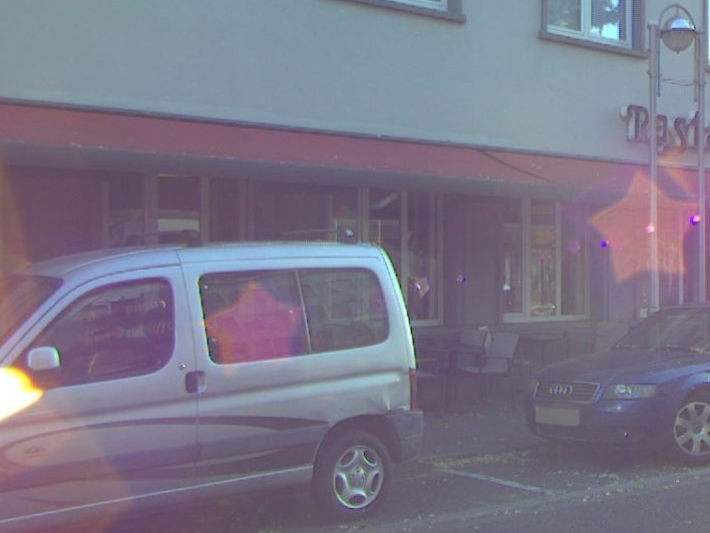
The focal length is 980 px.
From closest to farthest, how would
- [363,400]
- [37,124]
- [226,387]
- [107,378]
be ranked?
[107,378]
[226,387]
[363,400]
[37,124]

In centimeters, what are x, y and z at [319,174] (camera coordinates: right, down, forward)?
(-30, -83, 931)

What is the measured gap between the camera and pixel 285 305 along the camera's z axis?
20.5ft

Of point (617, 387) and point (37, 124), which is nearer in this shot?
point (617, 387)

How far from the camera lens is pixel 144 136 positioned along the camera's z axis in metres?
8.93

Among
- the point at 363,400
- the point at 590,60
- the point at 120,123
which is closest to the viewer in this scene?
the point at 363,400

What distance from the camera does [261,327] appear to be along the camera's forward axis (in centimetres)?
669

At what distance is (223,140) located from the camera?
9.54m

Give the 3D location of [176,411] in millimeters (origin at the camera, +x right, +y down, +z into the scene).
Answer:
(-993, 788, 5791)

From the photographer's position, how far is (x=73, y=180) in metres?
10.1

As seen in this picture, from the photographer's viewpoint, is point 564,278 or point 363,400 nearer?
point 363,400

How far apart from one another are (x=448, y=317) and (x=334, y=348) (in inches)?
239

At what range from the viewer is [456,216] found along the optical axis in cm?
1244

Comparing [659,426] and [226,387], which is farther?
[659,426]

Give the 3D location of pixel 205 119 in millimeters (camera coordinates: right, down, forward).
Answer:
(-1504, -1470, 10532)

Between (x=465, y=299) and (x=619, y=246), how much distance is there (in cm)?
294

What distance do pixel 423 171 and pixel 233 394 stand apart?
441 cm

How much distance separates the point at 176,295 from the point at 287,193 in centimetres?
539

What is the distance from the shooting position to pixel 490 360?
11400 mm

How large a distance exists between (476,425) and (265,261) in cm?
415

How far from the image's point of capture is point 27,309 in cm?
552

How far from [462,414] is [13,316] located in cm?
593

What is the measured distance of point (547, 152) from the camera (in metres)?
12.9
